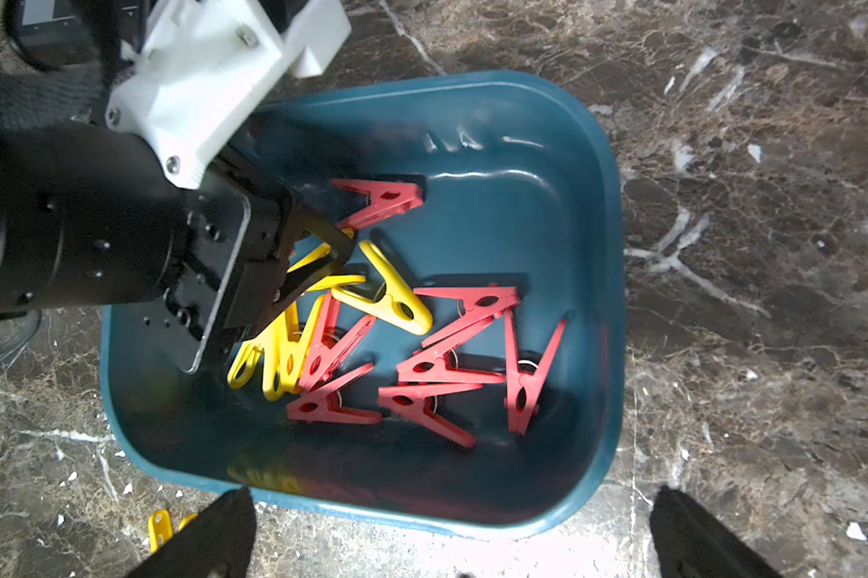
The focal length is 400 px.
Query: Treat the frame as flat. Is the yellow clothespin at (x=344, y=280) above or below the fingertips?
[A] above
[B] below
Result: [A] above
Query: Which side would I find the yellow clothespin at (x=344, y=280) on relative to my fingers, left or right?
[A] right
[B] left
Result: [B] left
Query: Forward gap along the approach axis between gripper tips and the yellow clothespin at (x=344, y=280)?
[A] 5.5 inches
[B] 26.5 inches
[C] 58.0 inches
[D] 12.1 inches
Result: [A] 5.5 inches
